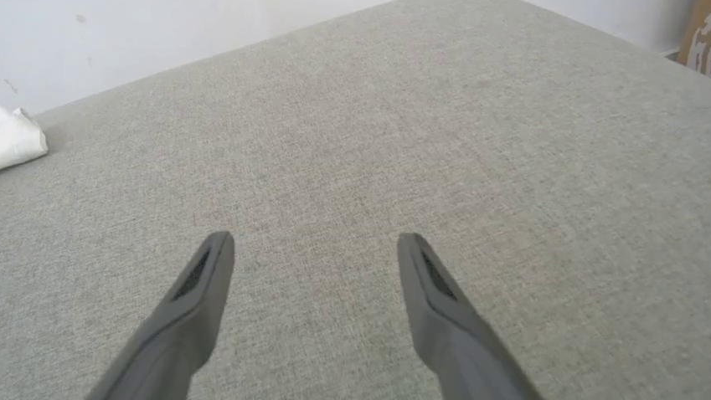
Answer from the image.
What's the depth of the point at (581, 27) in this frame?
about 32.3 centimetres
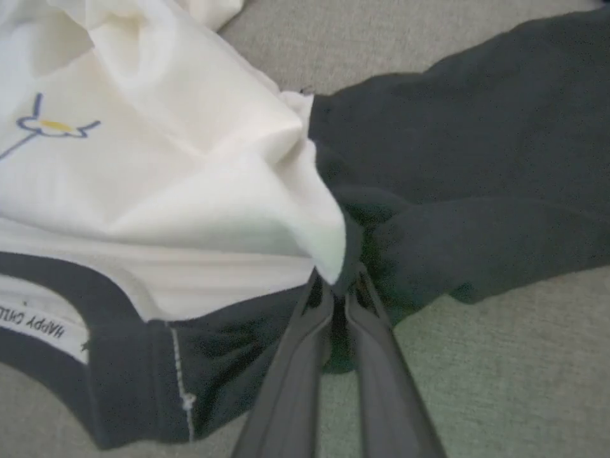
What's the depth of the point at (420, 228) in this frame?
about 10.6 centimetres
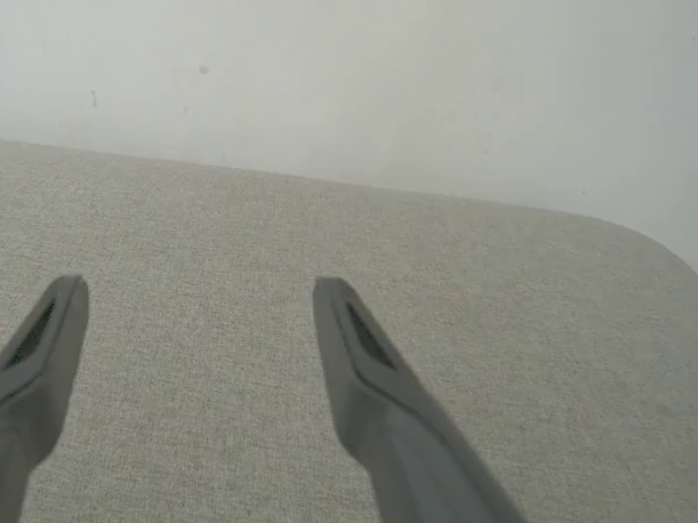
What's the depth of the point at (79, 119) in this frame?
about 59.6 centimetres
